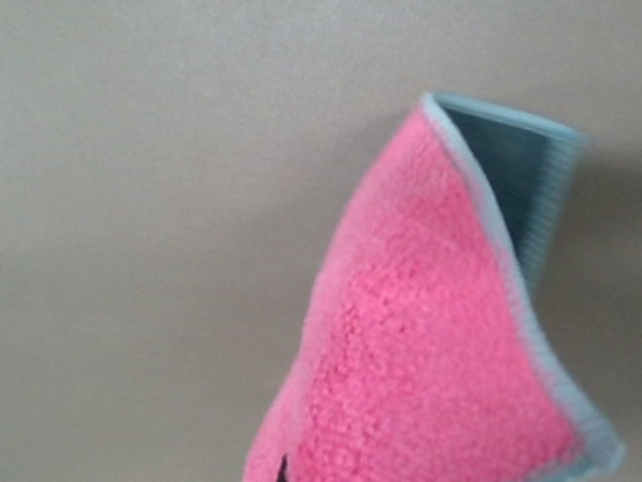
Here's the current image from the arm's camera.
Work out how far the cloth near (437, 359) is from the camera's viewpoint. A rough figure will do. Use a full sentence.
From the lens, the cloth near (437, 359) is about 13 cm away.

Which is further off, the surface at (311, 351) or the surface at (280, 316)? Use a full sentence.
Between the surface at (311, 351) and the surface at (280, 316), the object deeper in the scene is the surface at (280, 316).

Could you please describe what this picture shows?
A fluffy pink cloth with a pale blue edge and a darker blue-grey underside is seen folded over against a plain grey surface.

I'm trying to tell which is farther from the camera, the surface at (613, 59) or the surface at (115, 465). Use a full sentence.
When the surface at (613, 59) and the surface at (115, 465) are compared by camera distance, the farther is the surface at (115, 465).

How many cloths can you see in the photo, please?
One cloth

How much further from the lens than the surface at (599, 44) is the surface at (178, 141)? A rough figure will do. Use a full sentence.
The surface at (178, 141) is more remote from the camera than the surface at (599, 44) by 5 cm.

